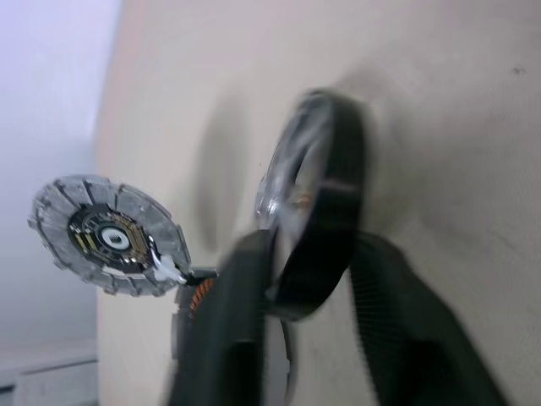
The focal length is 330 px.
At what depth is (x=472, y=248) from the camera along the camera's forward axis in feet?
0.307

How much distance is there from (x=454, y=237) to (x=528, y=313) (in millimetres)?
25

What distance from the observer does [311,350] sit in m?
0.148

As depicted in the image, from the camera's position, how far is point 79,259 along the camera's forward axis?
0.205m

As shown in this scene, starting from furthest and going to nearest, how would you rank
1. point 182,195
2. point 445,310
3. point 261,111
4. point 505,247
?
point 182,195 > point 261,111 > point 505,247 > point 445,310

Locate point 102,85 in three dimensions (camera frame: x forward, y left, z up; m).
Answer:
(0.655, 0.323, 0.234)

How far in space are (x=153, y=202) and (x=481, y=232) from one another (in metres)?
0.143

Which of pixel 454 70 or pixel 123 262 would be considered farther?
pixel 123 262

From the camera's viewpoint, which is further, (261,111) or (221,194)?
(221,194)

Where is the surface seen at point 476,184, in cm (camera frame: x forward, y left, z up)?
(9.4, -5.9, 0.5)

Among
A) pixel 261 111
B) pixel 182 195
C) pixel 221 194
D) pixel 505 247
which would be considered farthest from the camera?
pixel 182 195

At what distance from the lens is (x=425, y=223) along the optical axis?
106mm

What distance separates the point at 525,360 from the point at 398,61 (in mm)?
97

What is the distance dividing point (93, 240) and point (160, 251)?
0.042 metres

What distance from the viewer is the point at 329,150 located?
0.267 ft

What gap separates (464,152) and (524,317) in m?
0.046

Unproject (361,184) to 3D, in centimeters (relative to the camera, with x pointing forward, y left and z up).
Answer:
(8.0, -2.3, 0.4)

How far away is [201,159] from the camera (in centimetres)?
25.6

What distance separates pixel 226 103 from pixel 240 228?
0.085 meters

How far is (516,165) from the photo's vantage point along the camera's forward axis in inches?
3.37

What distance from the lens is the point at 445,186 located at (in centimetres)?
10.1

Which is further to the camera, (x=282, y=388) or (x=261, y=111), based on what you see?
(x=261, y=111)

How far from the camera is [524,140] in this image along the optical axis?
0.085m
